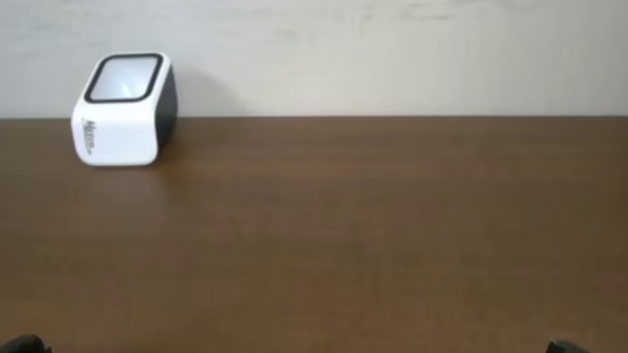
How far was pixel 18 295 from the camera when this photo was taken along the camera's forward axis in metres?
0.367

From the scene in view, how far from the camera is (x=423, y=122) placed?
60.6cm

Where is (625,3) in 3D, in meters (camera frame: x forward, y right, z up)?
(0.542, 0.323, 0.180)

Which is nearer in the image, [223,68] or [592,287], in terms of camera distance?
[592,287]

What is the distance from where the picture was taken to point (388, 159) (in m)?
0.527

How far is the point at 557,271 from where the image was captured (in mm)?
370

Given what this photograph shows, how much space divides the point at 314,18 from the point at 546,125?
28.6cm

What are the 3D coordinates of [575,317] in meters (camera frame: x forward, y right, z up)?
(0.330, 0.165, -0.090)

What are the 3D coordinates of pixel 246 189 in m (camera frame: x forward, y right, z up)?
(0.487, -0.064, -0.013)

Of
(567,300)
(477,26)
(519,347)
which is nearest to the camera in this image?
(519,347)

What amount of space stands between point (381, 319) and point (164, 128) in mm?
336

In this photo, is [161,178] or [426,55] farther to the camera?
[426,55]

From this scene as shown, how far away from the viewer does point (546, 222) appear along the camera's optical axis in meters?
0.422

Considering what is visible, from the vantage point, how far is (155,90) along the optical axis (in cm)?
53.4

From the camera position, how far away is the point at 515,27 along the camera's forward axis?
0.564 metres

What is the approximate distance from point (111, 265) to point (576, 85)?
525mm

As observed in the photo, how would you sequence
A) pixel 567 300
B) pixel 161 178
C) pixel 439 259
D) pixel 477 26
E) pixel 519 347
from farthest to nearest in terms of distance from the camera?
pixel 477 26 > pixel 161 178 > pixel 439 259 > pixel 567 300 > pixel 519 347

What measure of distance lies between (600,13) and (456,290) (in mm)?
376

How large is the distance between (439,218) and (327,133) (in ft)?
0.660

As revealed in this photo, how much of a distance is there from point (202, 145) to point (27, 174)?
0.617 ft

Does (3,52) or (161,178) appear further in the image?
(3,52)

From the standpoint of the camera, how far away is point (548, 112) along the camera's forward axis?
60.9 cm

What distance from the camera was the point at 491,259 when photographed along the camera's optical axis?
15.14 inches
